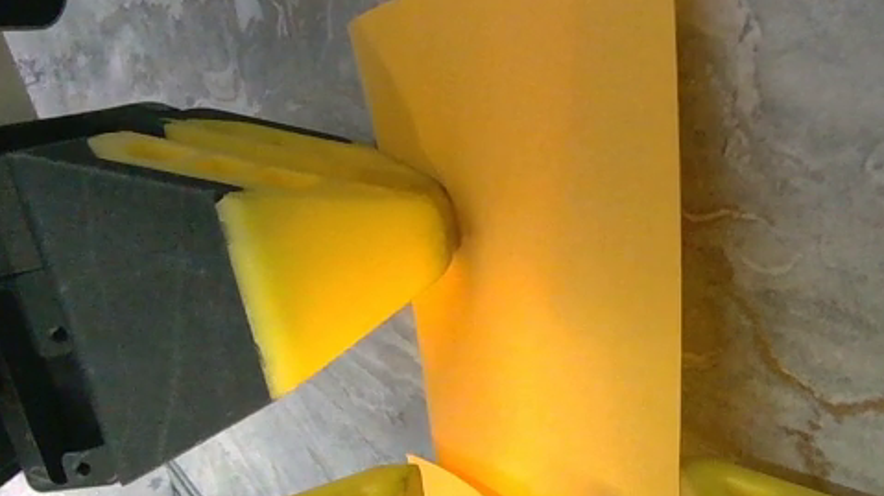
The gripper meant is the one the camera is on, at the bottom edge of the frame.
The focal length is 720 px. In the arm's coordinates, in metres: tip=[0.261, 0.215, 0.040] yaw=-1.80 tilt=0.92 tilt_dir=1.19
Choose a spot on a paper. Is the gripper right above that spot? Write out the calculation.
Paper: pixel (521, 72)
Going straight down, the gripper lands at: (658, 433)
Error right in the picture ≈ -0.032 m
Error up in the picture ≈ 0.049 m
Picture right, in the arm's axes = (cos(yaw), sin(yaw)) = (cos(-1.80), sin(-1.80)) = (-0.227, -0.974)
Picture up, in the arm's axes = (-sin(yaw), cos(yaw)) = (0.974, -0.227)
Move = error right * picture right + error up * picture up = -0.032 * (-0.227, -0.974) + 0.049 * (0.974, -0.227) = (0.055, 0.020) m
Target = tip + move = (0.261, 0.215) + (0.055, 0.020) = (0.316, 0.235) m
Distance to move = sqrt(0.055^2 + 0.020^2) = 0.059 m
Lined up (within 0.02 m)? 0.059 >= 0.02, so no
